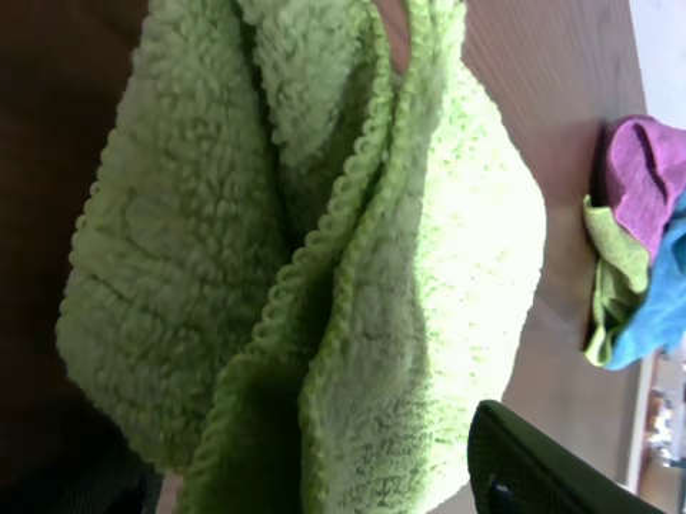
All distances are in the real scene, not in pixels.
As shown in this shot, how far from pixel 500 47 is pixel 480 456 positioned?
8.02 inches

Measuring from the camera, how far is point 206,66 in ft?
0.20

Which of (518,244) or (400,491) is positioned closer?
(400,491)

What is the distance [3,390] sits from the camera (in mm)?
74

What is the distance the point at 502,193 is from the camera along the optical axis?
0.12 meters

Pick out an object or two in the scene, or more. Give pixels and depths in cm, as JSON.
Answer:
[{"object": "layered cloth", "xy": [279, 244], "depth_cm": 7.4}]

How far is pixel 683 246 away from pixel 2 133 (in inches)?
20.73

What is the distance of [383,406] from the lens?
0.09 m

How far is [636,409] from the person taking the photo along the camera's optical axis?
3.269 ft

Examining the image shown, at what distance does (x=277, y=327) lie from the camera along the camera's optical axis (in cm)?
6.3

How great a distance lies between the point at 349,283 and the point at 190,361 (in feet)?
0.09

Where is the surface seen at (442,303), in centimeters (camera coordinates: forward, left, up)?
(10.7, -2.2, -1.1)

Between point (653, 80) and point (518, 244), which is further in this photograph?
point (653, 80)

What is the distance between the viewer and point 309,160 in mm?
70

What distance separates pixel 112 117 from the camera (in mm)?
84

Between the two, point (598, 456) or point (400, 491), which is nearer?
point (400, 491)

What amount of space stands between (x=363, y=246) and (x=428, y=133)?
0.99 inches

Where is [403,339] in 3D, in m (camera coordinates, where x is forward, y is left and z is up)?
(0.087, -0.011, -0.015)
